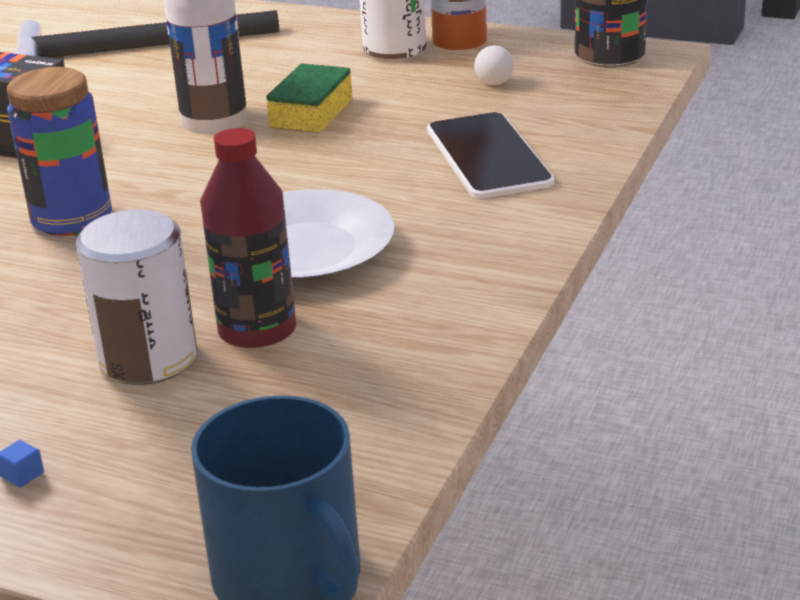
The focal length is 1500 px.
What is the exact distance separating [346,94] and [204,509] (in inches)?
28.38

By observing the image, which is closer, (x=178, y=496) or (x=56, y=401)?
(x=178, y=496)

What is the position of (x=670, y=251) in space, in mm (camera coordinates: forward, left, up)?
(2871, -518, 93)

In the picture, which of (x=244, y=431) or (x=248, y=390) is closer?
(x=244, y=431)

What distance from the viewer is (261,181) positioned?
1081 millimetres

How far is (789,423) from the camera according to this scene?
2384mm

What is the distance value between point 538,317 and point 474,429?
0.151 m

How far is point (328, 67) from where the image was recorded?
4.943 ft

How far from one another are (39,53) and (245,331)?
2.125ft

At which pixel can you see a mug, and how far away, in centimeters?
[281,520], 83.8 centimeters

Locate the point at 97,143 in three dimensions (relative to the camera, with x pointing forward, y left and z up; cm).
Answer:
(128.2, 25.9, 13.4)

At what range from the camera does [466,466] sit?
3.323 ft

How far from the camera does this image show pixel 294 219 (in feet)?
4.241

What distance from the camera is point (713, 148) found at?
3.243 metres

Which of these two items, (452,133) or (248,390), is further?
(452,133)

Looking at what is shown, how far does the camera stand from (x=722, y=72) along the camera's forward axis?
11.789ft

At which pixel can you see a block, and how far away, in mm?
[20,463], 991 mm

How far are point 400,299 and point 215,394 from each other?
0.591 feet

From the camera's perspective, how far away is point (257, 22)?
65.82 inches
